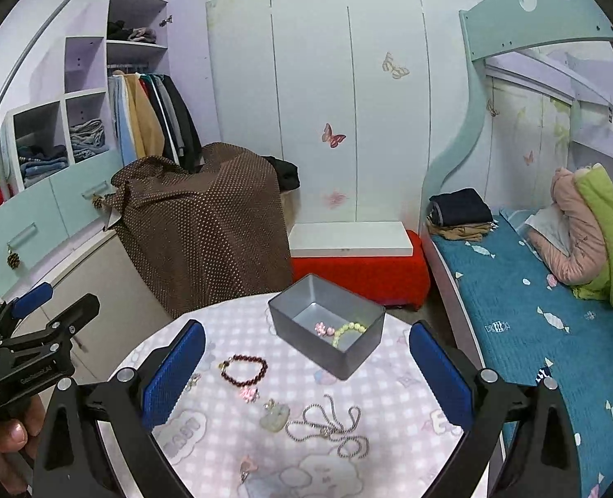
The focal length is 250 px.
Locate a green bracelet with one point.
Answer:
[348, 331]

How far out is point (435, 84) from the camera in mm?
982

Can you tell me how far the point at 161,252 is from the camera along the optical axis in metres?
0.811

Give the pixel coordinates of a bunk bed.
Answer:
[525,312]

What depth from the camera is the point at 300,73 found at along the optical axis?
1.076 meters

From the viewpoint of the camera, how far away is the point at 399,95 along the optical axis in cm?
105.7

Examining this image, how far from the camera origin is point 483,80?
2.847 feet

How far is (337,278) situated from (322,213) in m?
0.419

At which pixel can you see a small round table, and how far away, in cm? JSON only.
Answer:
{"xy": [389, 399], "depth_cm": 26.9}

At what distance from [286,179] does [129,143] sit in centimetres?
76.6

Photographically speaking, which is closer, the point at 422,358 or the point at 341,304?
the point at 422,358

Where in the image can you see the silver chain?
[327, 427]

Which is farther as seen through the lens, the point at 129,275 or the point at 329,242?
the point at 329,242

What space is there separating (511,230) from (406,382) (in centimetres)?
132.4

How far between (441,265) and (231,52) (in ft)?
4.994

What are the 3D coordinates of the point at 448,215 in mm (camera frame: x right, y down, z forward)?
(671, -160, 1063)

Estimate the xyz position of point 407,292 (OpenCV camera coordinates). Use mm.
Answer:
(520, 221, 1227)

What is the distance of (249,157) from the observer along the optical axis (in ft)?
3.191

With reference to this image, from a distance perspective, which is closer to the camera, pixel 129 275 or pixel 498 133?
pixel 129 275

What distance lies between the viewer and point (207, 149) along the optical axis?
121.5cm

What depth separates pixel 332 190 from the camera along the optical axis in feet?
4.547

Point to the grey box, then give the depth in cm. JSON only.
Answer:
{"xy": [327, 324], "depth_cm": 39.5}
